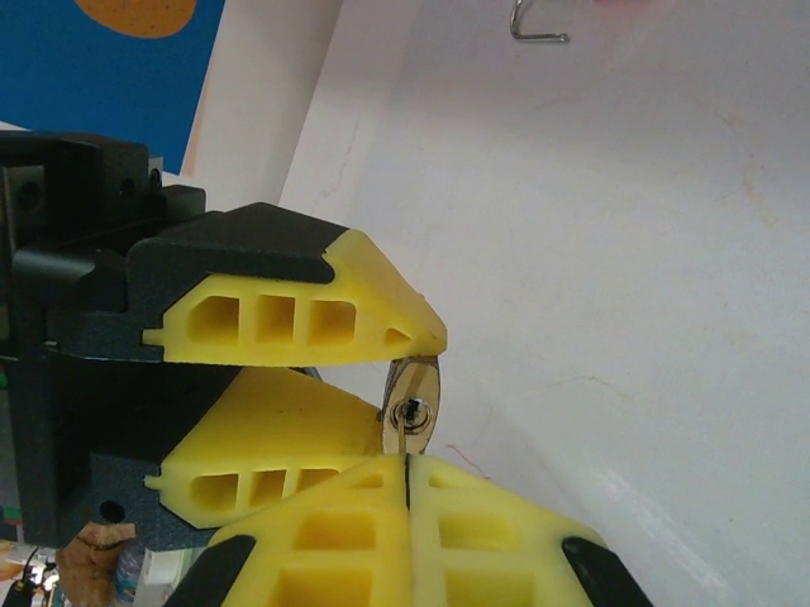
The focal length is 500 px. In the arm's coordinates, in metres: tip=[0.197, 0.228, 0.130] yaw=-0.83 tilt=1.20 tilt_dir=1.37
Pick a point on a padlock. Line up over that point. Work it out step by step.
Padlock: at (413, 407)
Going straight down, the gripper lands at: (728, 492)
Error right in the picture ~ -0.016 m
Error up in the picture ~ 0.017 m
Picture right, in the arm's axes = (cos(yaw), sin(yaw)) = (cos(-0.83), sin(-0.83)) = (0.675, -0.738)
Picture up, in the arm's axes = (-sin(yaw), cos(yaw)) = (0.738, 0.675)
Move = error right * picture right + error up * picture up = -0.016 * (0.675, -0.738) + 0.017 * (0.738, 0.675) = (0.002, 0.023) m
Target = tip + move = (0.197, 0.228) + (0.002, 0.023) = (0.199, 0.251) m
Length of the move = sqrt(0.002**2 + 0.023**2) = 0.023 m
Lined up to begin with (within 0.02 m)? 0.023 >= 0.02, so no
